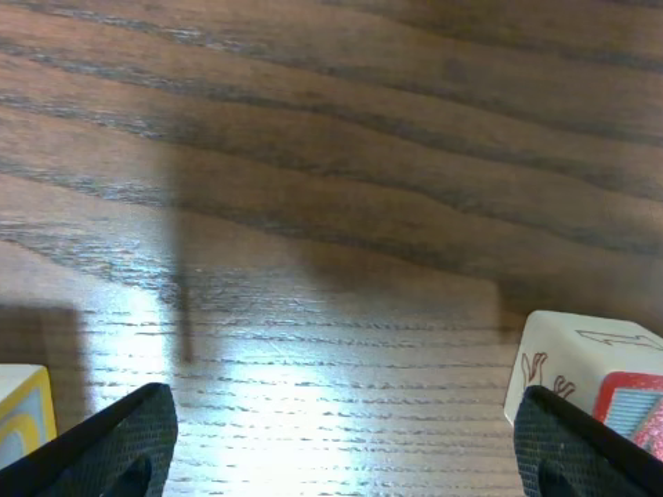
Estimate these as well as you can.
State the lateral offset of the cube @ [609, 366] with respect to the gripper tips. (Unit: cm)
5.1 right
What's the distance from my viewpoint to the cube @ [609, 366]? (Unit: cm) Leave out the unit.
8.3
